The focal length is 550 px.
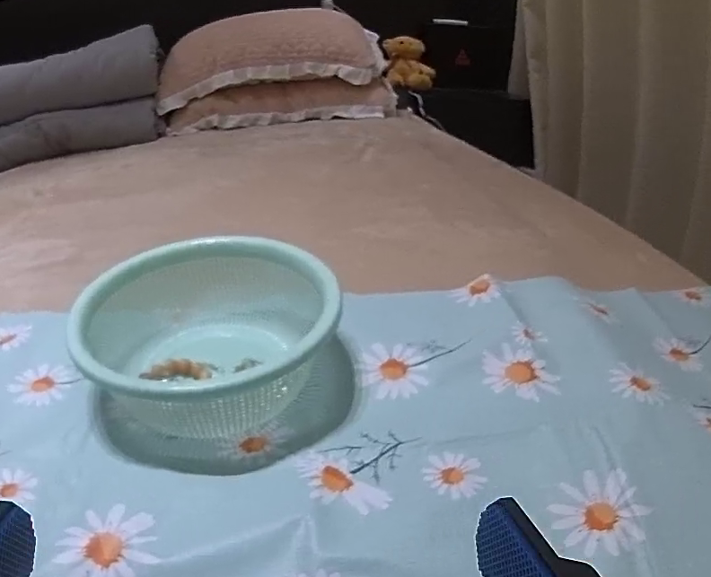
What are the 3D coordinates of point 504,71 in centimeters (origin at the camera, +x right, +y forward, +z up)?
(61.1, 200.5, 85.0)

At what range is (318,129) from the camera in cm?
142.3

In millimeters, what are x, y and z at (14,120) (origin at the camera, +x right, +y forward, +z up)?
(-970, 1355, 530)

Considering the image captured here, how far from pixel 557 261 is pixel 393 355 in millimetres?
306

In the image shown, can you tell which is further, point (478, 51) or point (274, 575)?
point (478, 51)

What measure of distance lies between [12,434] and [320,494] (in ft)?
0.823

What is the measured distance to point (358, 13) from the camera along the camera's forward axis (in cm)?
184.2

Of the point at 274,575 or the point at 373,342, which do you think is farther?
the point at 373,342

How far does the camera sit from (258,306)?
50.8 cm

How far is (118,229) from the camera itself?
767 mm

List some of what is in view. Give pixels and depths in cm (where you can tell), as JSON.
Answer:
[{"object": "mint mesh basket", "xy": [206, 293]}, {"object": "beaded bracelet", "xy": [178, 370]}, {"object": "daisy-print cloth", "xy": [518, 474], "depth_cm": 33.8}]

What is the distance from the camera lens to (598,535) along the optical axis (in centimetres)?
29.2

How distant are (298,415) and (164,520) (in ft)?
0.443

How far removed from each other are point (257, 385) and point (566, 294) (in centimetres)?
34.9

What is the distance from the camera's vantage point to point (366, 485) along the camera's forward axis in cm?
33.3

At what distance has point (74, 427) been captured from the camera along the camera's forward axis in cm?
38.0

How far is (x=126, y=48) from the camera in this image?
1.403 meters

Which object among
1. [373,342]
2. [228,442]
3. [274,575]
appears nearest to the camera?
[274,575]
